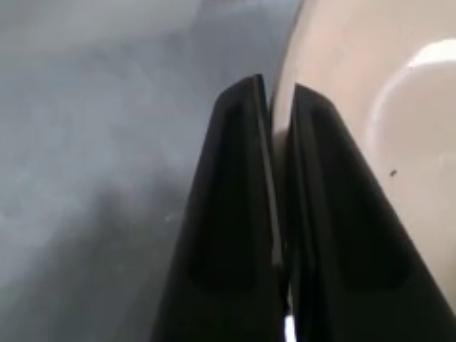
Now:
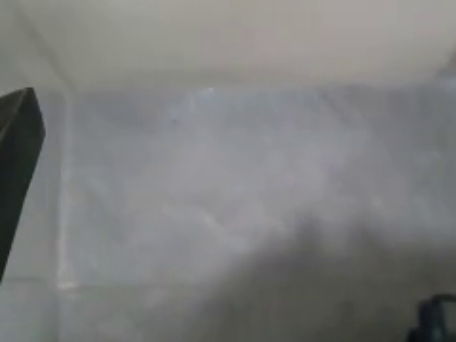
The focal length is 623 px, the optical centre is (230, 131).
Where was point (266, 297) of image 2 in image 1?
[78, 281]
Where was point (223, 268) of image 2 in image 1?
[24, 265]
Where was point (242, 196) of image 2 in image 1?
[26, 183]
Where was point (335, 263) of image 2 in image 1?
[142, 226]
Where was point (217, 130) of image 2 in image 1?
out of view
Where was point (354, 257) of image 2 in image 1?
[160, 215]
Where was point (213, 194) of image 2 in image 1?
out of view
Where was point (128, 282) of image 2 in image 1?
out of view
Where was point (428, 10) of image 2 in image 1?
out of view
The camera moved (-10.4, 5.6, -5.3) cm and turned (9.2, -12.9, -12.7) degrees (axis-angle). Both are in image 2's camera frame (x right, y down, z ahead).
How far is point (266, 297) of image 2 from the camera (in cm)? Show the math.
Same point in image 1: (78, 281)
Lens distortion: small
Without the rotation = (78, 281) rotated by (-9.2, 12.9, 12.7) degrees = (176, 361)
Shift in x = 176 - 266 = -90 px
Pixels from centre = 176 - 230 = -54 px
Depth = (focal length * move right - pixels from centre * move ahead) / shift = (623 * (-10.4) - (-54) * (-5.3)) / (-90) = (-6479.2 - 286.2) / (-90) = -6765.4 / (-90) = 75.2 cm
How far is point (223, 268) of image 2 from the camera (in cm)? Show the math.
Same point in image 1: (24, 265)
Lens distortion: small
Without the rotation = (24, 265) rotated by (-9.2, 12.9, 12.7) degrees = (130, 330)
Shift in x = 130 - 223 = -93 px
Pixels from centre = 130 - 230 = -100 px
Depth = (focal length * move right - pixels from centre * move ahead) / shift = (623 * (-10.4) - (-100) * (-5.3)) / (-93) = (-6479.2 - 530) / (-93) = -7009.2 / (-93) = 75.4 cm
